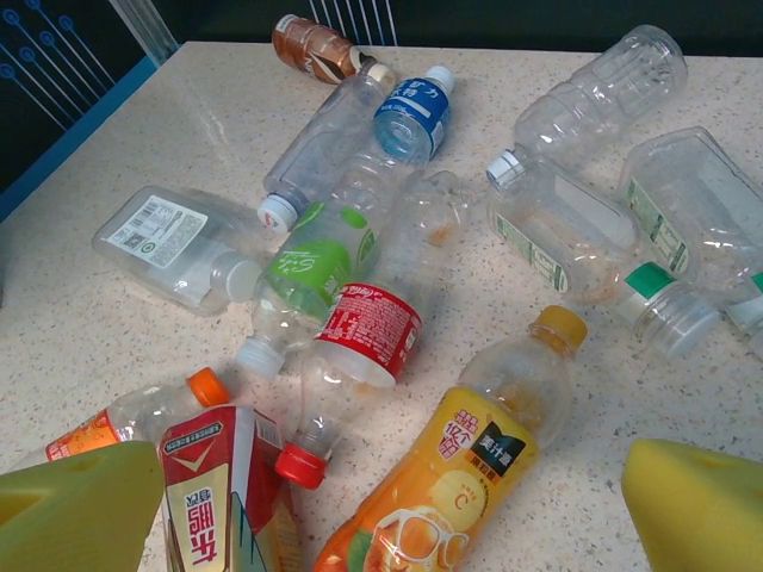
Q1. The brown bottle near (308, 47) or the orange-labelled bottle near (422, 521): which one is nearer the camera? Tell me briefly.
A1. Should be the orange-labelled bottle.

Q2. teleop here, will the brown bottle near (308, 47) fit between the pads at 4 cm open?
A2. No

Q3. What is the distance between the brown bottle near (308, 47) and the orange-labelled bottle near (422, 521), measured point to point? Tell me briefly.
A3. The distance is about 50.2 cm.

